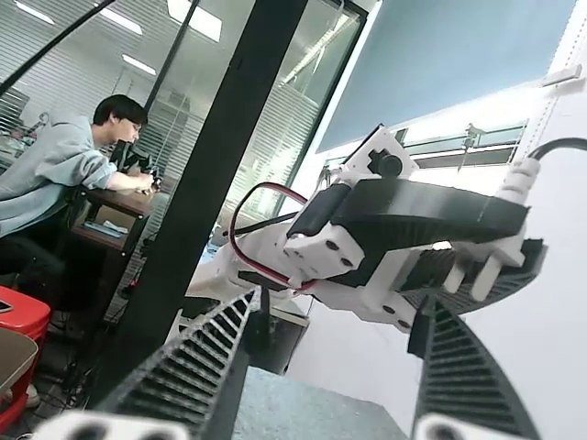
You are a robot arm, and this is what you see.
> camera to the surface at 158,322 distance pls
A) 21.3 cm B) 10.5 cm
A)
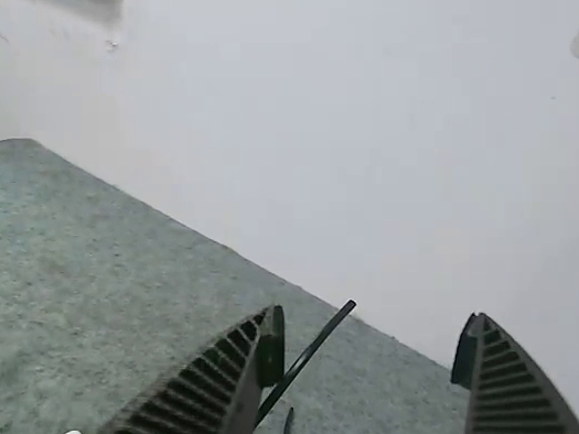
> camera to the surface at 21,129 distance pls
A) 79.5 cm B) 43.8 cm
A)
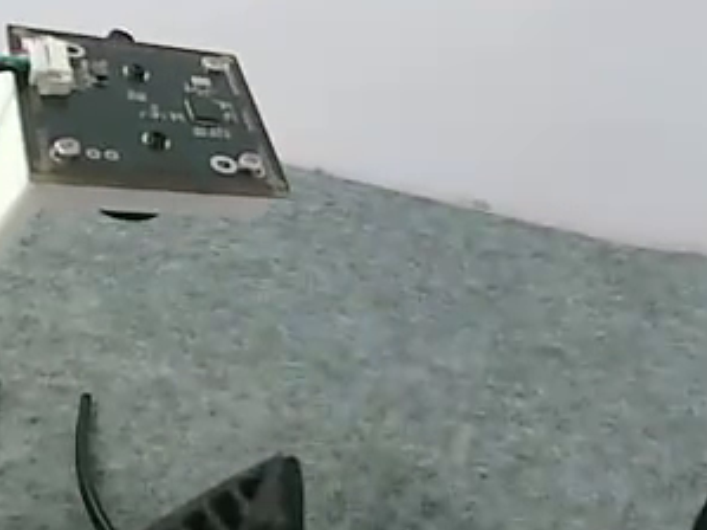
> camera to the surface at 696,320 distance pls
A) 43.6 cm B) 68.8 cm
A)
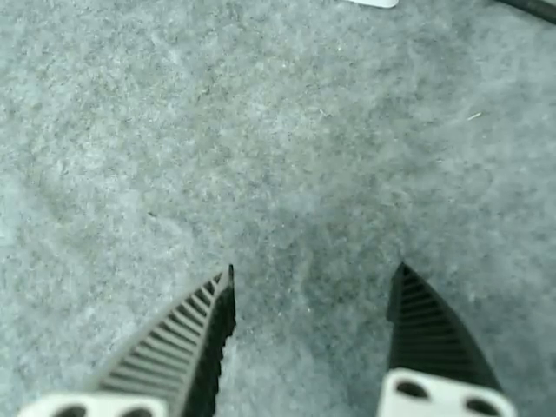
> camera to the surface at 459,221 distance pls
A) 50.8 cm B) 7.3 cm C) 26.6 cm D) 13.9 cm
D)
